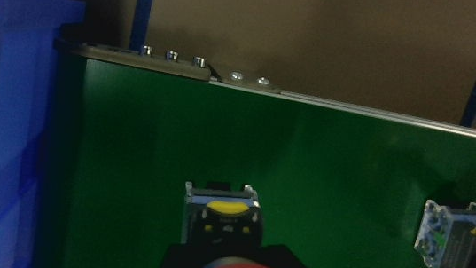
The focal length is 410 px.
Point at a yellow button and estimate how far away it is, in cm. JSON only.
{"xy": [229, 208], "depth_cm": 15.6}
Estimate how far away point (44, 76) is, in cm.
20.6
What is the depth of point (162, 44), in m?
0.276
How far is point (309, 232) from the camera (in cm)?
23.9
